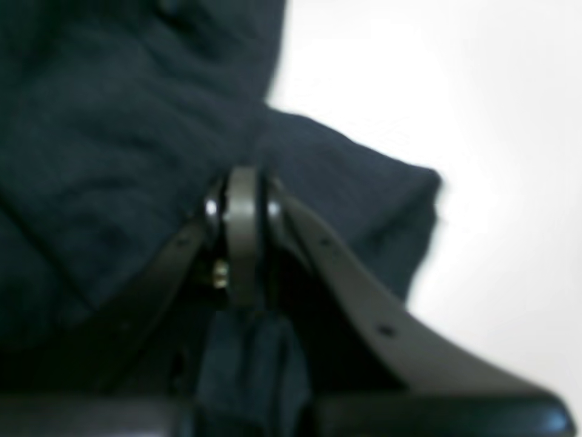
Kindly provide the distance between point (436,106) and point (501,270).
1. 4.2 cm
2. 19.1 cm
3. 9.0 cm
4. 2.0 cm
3
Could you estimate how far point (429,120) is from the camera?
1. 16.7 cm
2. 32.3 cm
1
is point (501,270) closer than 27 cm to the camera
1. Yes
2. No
1
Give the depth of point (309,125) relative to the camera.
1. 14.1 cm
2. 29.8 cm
1
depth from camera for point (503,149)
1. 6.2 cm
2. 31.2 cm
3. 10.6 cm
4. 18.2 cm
4
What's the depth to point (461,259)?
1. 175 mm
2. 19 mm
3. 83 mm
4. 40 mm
1
